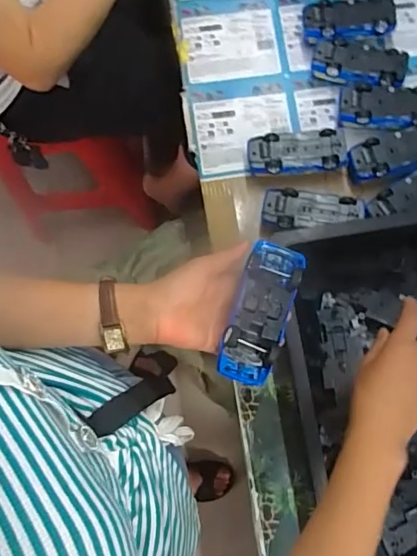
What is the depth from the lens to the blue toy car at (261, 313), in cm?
46.2
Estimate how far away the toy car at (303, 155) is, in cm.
66.7
